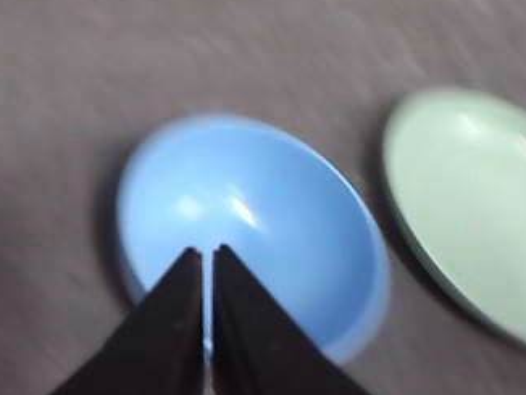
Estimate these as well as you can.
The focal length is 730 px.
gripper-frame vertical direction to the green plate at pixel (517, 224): Down
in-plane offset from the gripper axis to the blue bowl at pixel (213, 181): Right: 2 mm, down: 115 mm
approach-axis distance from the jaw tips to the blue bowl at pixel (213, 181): 255 mm
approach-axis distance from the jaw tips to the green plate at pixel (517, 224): 329 mm
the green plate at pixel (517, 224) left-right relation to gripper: Right
